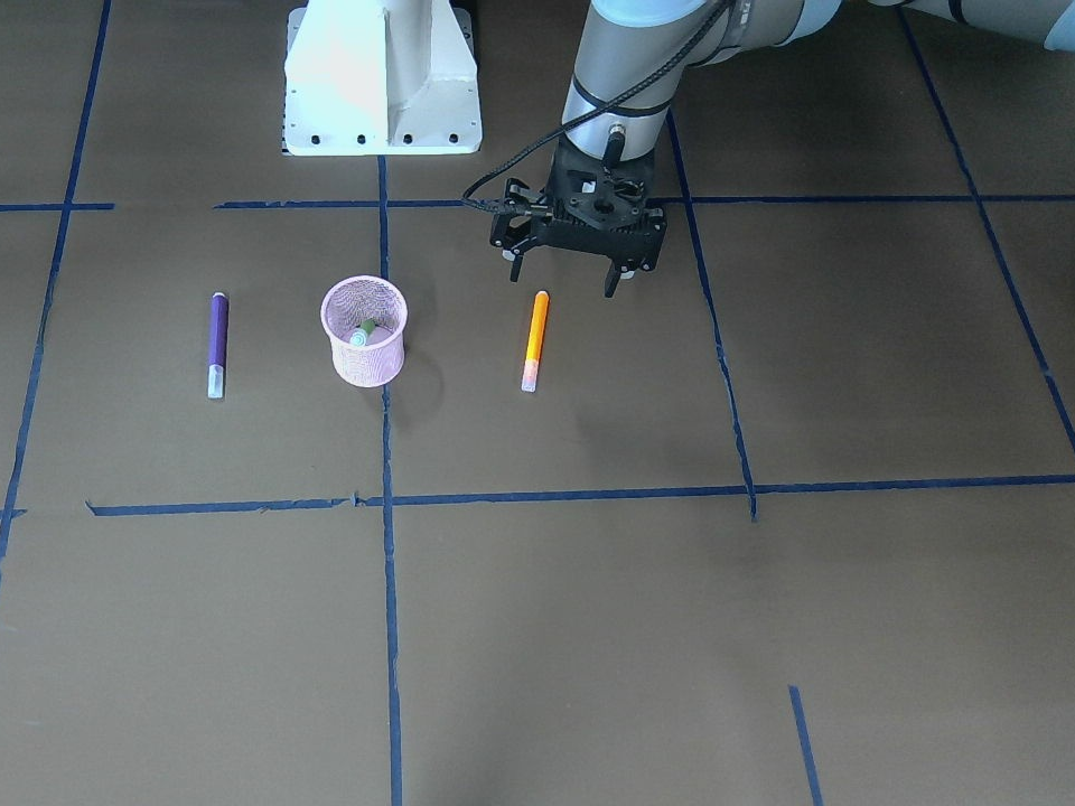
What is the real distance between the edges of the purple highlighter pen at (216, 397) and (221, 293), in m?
0.13
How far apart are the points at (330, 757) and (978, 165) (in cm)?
113.2
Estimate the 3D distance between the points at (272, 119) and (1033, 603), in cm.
106.9
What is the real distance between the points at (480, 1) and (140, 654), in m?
1.00
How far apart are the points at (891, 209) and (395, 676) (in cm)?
87.5
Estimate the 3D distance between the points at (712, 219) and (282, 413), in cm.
60.8
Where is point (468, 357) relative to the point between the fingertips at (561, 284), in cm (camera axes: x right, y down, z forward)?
-8.4, 5.9, 16.2
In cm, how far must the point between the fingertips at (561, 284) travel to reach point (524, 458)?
21.1
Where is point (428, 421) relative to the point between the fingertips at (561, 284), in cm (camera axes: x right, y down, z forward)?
-13.1, 13.4, 13.0
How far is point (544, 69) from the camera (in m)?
1.11
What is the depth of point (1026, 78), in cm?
113.9
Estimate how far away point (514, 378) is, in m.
0.90
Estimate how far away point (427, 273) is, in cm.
95.7
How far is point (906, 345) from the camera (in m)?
0.95
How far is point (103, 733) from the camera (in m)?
0.73
